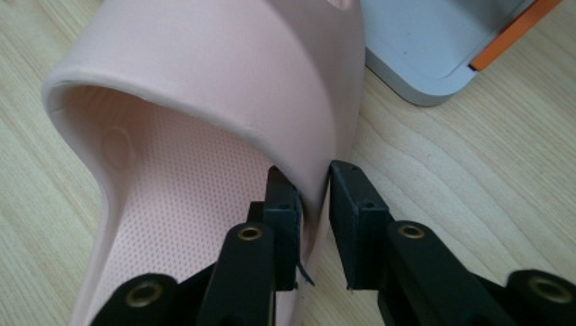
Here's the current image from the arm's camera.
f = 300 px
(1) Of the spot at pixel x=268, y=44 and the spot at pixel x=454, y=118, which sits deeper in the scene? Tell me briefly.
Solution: The spot at pixel x=454, y=118 is the farther one.
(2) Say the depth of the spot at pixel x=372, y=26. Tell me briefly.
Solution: Depth: 6.4 inches.
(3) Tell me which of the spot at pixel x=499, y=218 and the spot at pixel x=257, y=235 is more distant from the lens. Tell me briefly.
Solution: The spot at pixel x=499, y=218 is the more distant one.
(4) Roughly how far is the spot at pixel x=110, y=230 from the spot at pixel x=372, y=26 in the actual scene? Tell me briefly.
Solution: I'd say 6.8 inches.
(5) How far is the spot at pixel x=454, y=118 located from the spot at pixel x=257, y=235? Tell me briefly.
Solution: Straight line: 5.6 inches.
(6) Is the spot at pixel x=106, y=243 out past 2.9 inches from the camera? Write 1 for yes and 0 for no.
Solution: 1
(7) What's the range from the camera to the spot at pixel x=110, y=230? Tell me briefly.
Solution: Looks like 5.7 inches.
